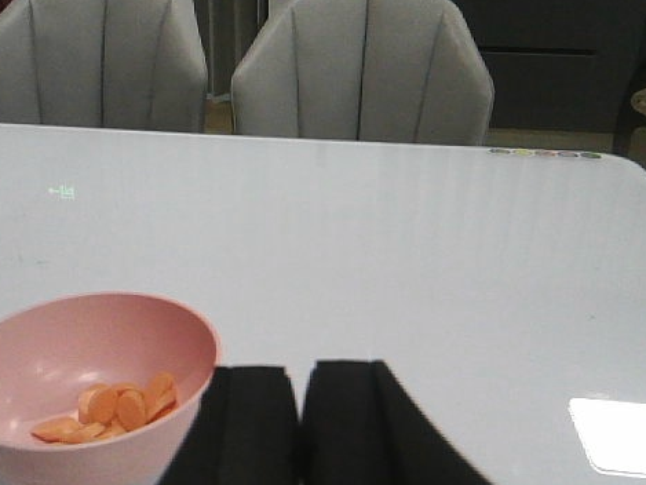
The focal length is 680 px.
[request] Is the spot at pixel (285, 33) more distant from the camera than 200cm?
[reply] no
[request] Between the spot at pixel (375, 95) and the spot at pixel (340, 383), which is further from where the shot was taken? Reply in plain English.
[reply] Of the spot at pixel (340, 383) and the spot at pixel (375, 95), the one sitting further away is the spot at pixel (375, 95).
[request] Which is the far one, the spot at pixel (617, 380) or the spot at pixel (258, 199)? Reply in plain English.
[reply] Of the spot at pixel (617, 380) and the spot at pixel (258, 199), the one farther from the camera is the spot at pixel (258, 199).
